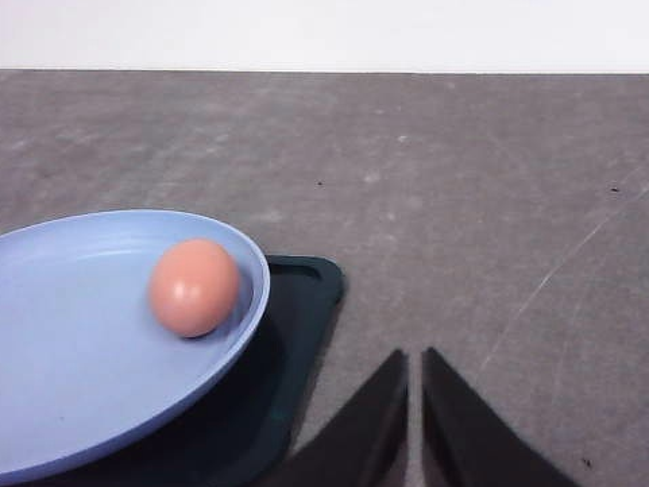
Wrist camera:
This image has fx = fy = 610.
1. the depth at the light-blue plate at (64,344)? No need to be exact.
about 12 inches
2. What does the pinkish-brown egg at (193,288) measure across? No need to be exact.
about 2 inches
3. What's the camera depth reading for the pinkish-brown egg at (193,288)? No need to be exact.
about 12 inches
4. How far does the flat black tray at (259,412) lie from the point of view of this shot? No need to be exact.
about 11 inches
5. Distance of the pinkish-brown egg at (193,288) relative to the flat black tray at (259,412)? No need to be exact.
about 3 inches
